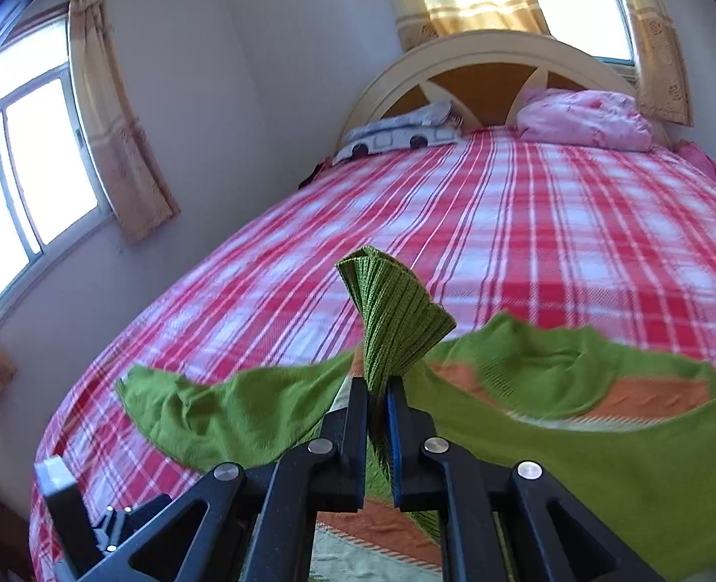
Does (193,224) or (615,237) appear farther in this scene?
(193,224)

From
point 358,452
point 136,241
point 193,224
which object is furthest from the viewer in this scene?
point 193,224

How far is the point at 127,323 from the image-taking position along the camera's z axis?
1.24m

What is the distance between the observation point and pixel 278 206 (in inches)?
42.30

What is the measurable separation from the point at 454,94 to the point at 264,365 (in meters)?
1.52

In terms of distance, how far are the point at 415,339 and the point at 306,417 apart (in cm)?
18.2

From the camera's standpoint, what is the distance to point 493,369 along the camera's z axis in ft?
0.83

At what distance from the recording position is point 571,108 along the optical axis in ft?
2.60

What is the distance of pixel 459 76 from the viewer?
117.1 centimetres

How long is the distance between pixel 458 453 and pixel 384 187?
867 millimetres

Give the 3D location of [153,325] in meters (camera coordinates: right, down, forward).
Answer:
(-0.469, 0.073, 0.580)

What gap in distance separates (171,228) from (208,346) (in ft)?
4.51

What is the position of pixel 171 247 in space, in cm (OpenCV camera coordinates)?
(-104.6, -25.1, 146.9)

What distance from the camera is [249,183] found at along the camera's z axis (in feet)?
6.38

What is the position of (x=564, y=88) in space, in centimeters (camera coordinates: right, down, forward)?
(96.0, -98.7, 95.5)

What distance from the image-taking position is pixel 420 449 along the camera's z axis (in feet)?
0.24

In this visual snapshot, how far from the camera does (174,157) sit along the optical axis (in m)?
1.42

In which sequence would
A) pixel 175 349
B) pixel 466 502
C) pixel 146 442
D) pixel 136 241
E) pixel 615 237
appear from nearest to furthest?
pixel 466 502
pixel 146 442
pixel 615 237
pixel 175 349
pixel 136 241

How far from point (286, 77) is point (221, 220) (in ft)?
3.33

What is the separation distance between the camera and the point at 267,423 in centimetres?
26.5

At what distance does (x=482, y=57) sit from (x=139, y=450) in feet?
5.83

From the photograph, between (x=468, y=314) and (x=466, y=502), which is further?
(x=468, y=314)

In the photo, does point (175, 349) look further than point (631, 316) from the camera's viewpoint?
Yes
